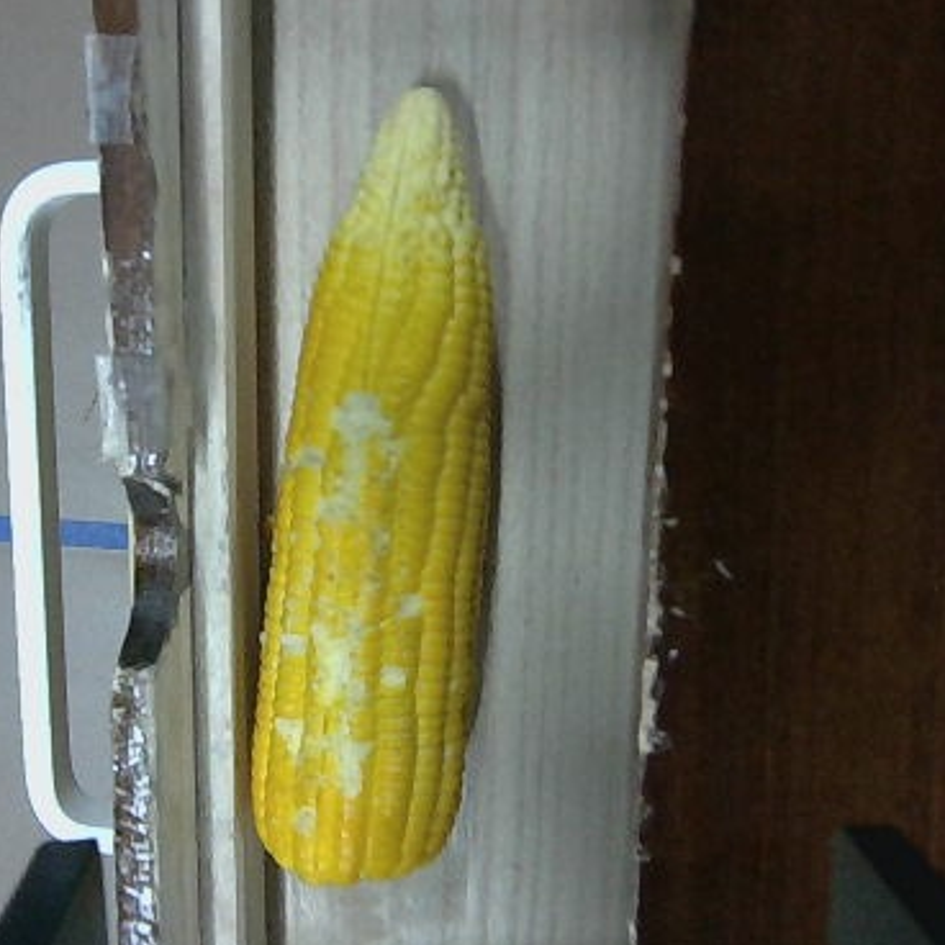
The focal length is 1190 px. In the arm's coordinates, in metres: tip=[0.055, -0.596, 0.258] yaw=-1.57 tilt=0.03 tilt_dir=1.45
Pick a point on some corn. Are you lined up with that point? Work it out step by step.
Corn: pixel (386, 478)
Spot straight below the gripper: (439, 621)
Error right in the picture ~ -0.012 m
Error up in the picture ~ 0.035 m
Picture right, in the arm's axes = (cos(yaw), sin(yaw)) = (cos(-1.57), sin(-1.57)) = (0.001, -1.000)
Picture up, in the arm's axes = (-sin(yaw), cos(yaw)) = (1.000, 0.001)
Move = error right * picture right + error up * picture up = -0.012 * (0.001, -1.000) + 0.035 * (1.000, 0.001) = (0.035, 0.012) m
Target = tip + move = (0.055, -0.596) + (0.035, 0.012) = (0.090, -0.584) m
Distance to move = sqrt(0.035**2 + 0.012**2) = 0.037 m
Lined up (within 0.02 m)? 0.037 >= 0.02, so no
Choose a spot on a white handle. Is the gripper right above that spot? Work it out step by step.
White handle: pixel (60, 183)
Spot straight below the gripper: (439, 621)
Error right in the picture ~ -0.087 m
Error up in the picture ~ 0.103 m
Picture right, in the arm's axes = (cos(yaw), sin(yaw)) = (cos(-1.57), sin(-1.57)) = (0.001, -1.000)
Picture up, in the arm's axes = (-sin(yaw), cos(yaw)) = (1.000, 0.001)
Move = error right * picture right + error up * picture up = -0.087 * (0.001, -1.000) + 0.103 * (1.000, 0.001) = (0.103, 0.087) m
Target = tip + move = (0.055, -0.596) + (0.103, 0.087) = (0.158, -0.509) m
Distance to move = sqrt(0.103**2 + 0.087**2) = 0.135 m
Lined up (within 0.02 m)? 0.135 >= 0.02, so no
